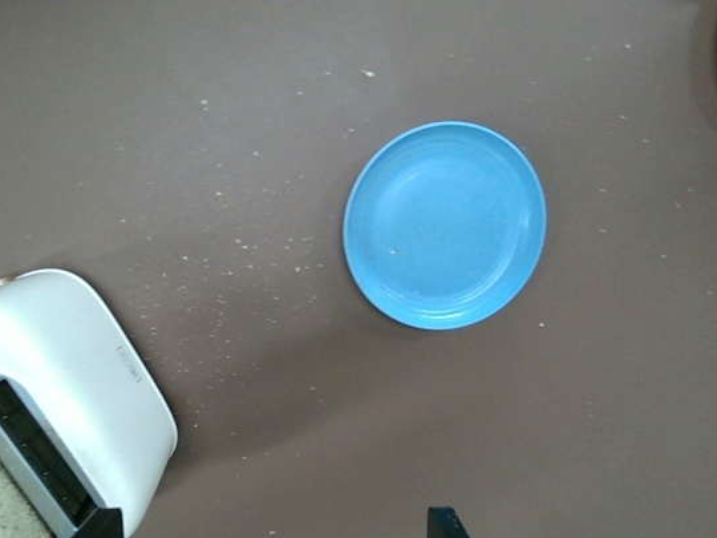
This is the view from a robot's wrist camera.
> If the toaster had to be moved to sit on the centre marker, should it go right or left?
Right
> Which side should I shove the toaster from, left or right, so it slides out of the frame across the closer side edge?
Right
